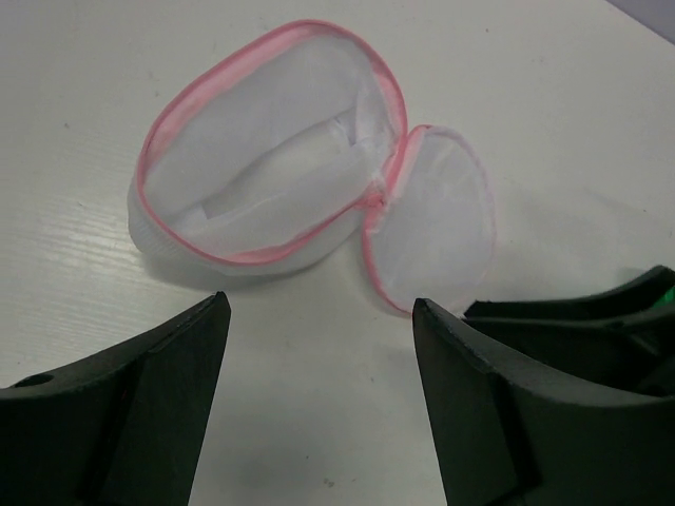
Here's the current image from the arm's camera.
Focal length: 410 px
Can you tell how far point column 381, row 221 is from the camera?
30.6 cm
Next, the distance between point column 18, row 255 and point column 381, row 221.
24.3 cm
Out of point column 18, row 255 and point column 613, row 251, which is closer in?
point column 18, row 255
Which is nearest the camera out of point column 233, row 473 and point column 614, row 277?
point column 233, row 473
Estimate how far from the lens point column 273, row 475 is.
30.2 cm
